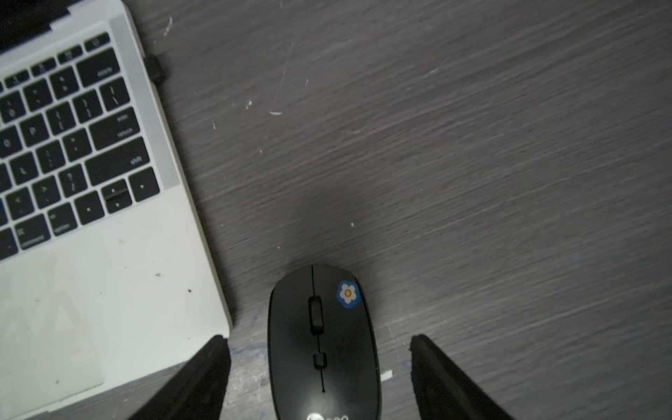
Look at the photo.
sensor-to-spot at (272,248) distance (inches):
5.8
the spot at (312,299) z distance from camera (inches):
4.5
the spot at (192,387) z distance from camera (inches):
2.7
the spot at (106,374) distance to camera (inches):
5.8
